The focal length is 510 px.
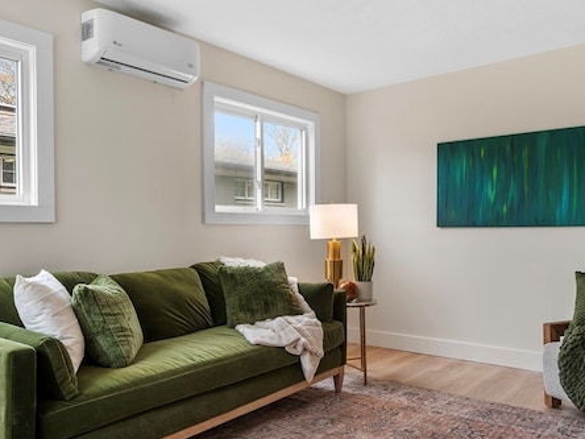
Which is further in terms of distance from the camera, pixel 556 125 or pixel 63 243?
pixel 556 125

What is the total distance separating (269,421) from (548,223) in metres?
2.54

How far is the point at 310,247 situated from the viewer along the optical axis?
15.7 ft

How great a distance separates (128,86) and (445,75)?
266cm

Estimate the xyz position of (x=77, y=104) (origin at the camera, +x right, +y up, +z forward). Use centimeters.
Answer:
(-124, 66, 305)

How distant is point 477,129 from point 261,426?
9.58ft

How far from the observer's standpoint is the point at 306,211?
15.7ft

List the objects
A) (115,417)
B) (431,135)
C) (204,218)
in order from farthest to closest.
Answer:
(431,135) → (204,218) → (115,417)

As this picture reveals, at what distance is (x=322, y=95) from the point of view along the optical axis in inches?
194

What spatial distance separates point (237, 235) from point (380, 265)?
1.52 meters

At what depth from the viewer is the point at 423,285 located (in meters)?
4.54

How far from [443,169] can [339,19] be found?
5.59ft

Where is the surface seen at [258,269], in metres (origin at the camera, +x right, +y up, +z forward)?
(-0.22, -0.33, 3.34)

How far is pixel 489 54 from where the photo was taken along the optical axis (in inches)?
156

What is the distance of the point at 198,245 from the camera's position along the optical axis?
3.74 meters

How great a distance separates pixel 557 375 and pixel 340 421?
1.33 m

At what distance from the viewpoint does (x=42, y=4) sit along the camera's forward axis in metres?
2.93

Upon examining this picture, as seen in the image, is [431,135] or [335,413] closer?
[335,413]

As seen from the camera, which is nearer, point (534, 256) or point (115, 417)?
point (115, 417)

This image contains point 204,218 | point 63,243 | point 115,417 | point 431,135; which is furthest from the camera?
point 431,135

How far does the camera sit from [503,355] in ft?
13.3

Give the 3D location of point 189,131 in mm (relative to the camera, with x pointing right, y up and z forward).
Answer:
(-732, 628, 3700)

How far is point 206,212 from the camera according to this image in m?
3.78
